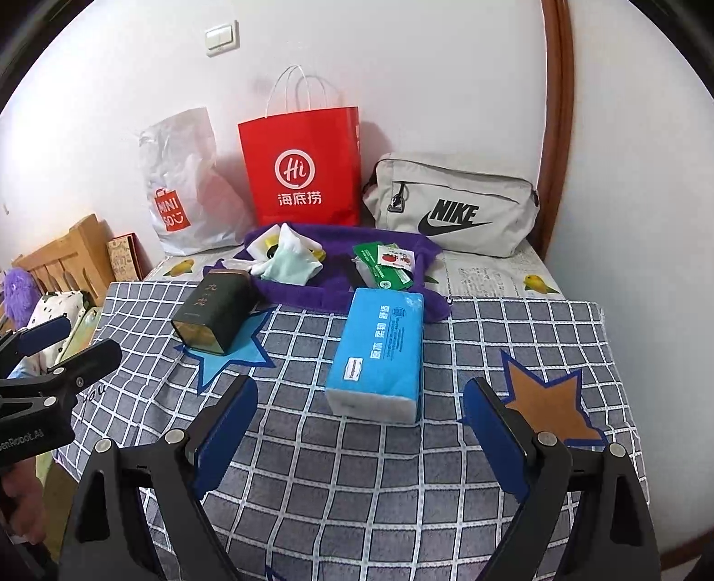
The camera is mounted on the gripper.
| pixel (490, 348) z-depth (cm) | 33.8 |
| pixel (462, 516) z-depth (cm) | 17.9 |
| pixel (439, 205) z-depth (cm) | 50.1 |
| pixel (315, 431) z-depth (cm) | 26.4 |
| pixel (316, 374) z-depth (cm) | 32.9 |
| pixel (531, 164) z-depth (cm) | 57.6 |
